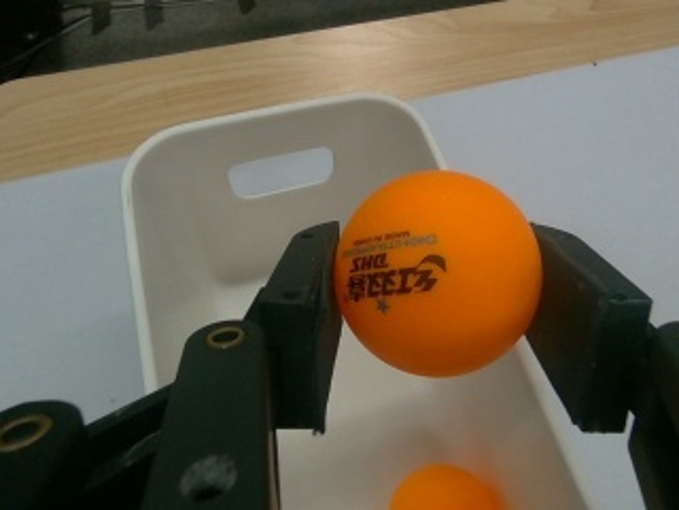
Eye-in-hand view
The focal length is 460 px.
0.02 m: is the orange ball at x=438, y=273 wider than that?
[A] No
[B] Yes
[B] Yes
